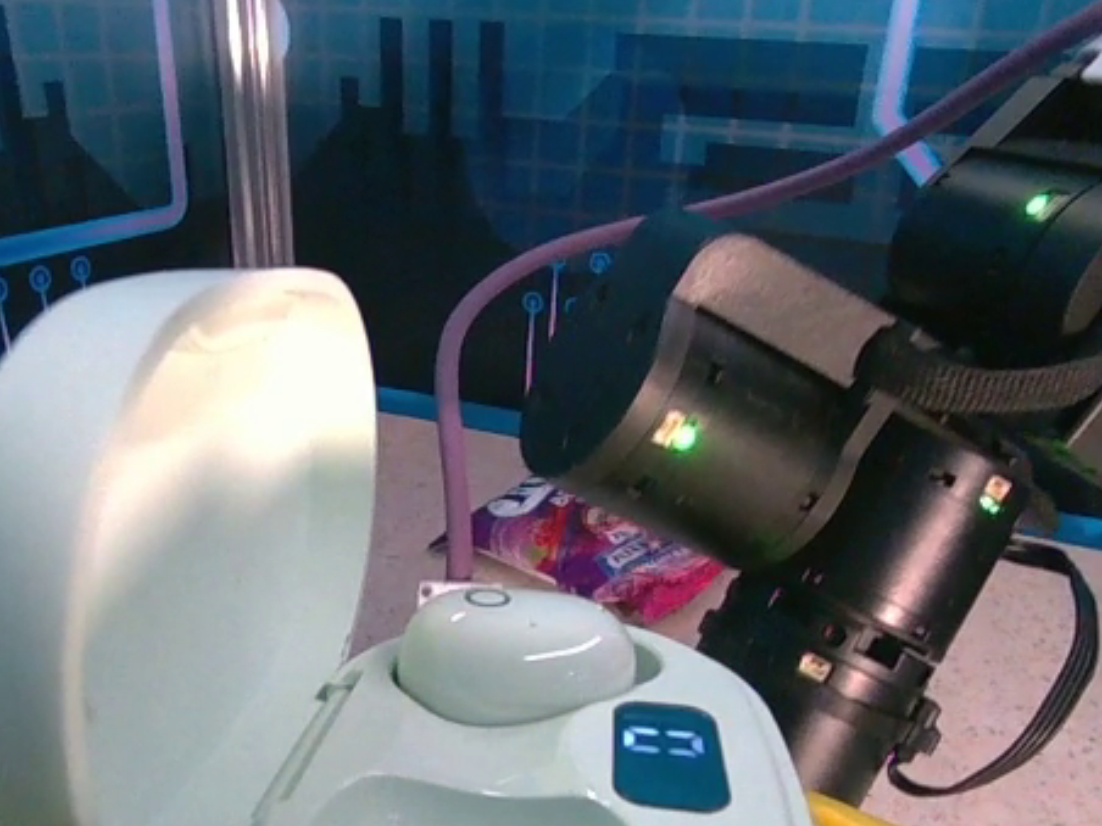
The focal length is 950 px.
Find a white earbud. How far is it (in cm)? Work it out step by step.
Pixel: (486, 654)
Edges: (398, 656), (635, 656)
Apparent size = 635 - 398 = 237 px
Actual size: about 2.0 cm
Depth = focal length * actual size / apparent size = 950 * 2.0 / 237 = 8.0 cm
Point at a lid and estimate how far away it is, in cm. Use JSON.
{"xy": [145, 559], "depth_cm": 6.5}
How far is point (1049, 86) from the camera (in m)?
0.233
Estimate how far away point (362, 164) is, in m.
0.797
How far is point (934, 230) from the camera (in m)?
0.236
